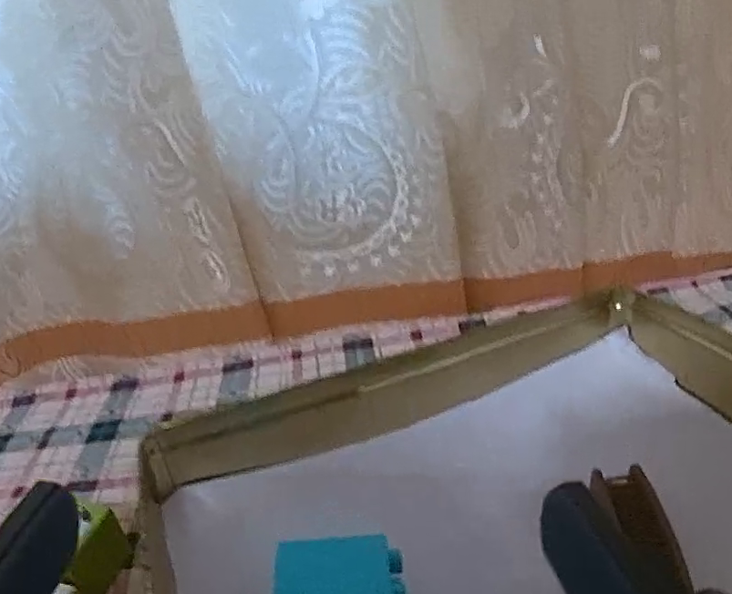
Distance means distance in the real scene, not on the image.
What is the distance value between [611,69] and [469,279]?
7.63 inches

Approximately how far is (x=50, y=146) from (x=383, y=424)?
0.291 m

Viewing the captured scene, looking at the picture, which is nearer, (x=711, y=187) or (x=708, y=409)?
(x=708, y=409)

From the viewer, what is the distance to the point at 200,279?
14.90 inches

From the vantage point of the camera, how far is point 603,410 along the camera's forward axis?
278mm

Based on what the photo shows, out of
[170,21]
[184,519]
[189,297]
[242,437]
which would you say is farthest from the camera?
[189,297]

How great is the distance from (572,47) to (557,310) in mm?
187

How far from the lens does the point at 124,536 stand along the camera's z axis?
217 millimetres

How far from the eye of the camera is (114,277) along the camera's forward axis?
373 millimetres

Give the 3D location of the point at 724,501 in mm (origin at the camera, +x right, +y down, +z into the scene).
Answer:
(167, 89, 205)

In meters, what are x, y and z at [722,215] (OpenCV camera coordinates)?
(0.322, -0.076, 0.424)

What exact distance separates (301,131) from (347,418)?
18.6 cm

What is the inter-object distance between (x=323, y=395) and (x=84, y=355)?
0.244 m

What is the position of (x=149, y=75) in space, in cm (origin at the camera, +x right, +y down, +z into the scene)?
(-13.0, -13.9, 30.5)

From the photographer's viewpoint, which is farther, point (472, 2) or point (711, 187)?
point (711, 187)

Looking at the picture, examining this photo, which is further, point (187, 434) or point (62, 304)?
point (62, 304)

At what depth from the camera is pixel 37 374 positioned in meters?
0.388

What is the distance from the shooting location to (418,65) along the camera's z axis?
340mm

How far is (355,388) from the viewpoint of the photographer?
26.9 cm

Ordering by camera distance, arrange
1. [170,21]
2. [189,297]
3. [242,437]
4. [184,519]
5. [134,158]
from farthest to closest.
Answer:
[189,297]
[134,158]
[170,21]
[242,437]
[184,519]

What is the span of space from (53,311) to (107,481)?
0.181 metres

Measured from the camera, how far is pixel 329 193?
36.9 centimetres

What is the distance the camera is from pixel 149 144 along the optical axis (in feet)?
1.072
